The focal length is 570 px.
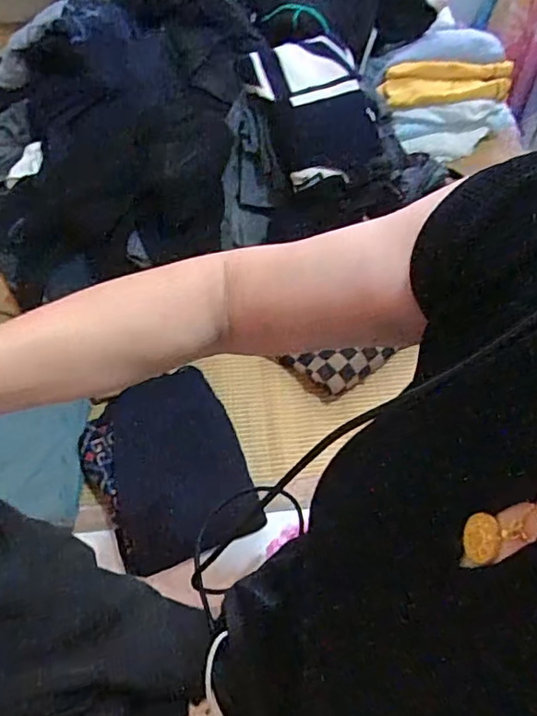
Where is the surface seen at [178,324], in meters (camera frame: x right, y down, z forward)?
(-0.059, -0.022, 0.375)

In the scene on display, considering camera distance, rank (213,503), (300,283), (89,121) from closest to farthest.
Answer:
(300,283)
(213,503)
(89,121)

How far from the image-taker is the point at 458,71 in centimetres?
127.3

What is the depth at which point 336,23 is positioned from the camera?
1286mm

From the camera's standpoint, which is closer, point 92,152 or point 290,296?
point 290,296

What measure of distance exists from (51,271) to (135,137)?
30.9cm

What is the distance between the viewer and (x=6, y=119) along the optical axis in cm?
108.4

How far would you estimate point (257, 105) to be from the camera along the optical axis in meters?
1.00

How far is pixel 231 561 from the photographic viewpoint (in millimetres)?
894

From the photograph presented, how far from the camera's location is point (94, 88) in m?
1.04

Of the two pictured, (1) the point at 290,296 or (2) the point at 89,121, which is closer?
(1) the point at 290,296

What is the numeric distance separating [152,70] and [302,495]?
2.721ft

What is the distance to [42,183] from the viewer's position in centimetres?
106.0

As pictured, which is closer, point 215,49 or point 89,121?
point 89,121

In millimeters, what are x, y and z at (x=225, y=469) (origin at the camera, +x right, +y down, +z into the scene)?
(-72, 187, 958)

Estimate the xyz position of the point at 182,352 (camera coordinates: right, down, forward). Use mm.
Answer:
(-58, -4, 383)

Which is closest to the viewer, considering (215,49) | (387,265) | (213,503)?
(387,265)

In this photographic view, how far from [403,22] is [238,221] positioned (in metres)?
0.73

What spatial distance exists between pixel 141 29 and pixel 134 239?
40.0 centimetres

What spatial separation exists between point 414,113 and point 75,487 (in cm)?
103.4

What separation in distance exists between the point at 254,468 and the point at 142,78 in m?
0.76

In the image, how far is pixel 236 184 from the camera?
1073 mm

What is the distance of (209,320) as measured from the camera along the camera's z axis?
0.38m
